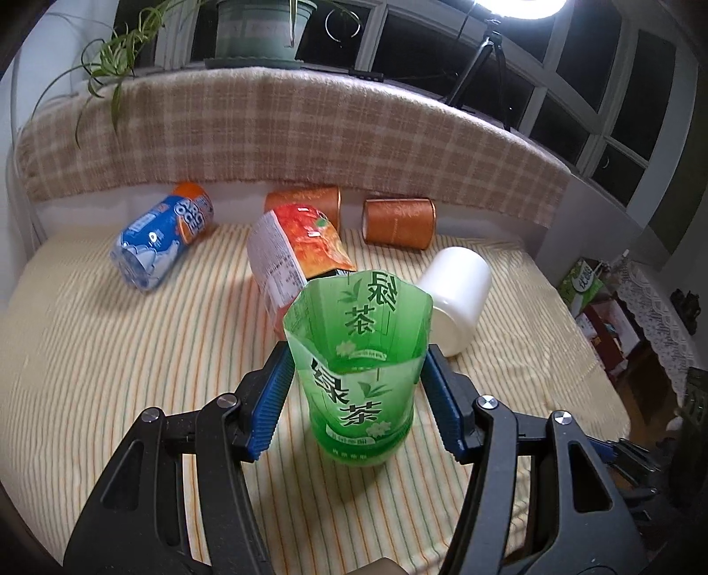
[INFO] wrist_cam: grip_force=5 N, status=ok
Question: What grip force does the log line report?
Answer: The log line reports a grip force of 5 N.

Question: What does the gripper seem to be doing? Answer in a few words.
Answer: Grasping a green container

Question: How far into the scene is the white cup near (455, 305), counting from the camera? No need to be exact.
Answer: Roughly 20 cm from the viewpoint.

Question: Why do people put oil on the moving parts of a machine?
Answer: Oil reduces friction and wear between parts that rub together.

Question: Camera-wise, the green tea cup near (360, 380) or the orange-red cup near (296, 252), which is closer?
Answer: The closer one is the green tea cup.

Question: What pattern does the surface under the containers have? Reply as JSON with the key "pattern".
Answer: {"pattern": "striped"}

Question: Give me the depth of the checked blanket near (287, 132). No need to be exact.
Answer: Close to 26 cm.

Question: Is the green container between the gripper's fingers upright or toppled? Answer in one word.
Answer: Upright

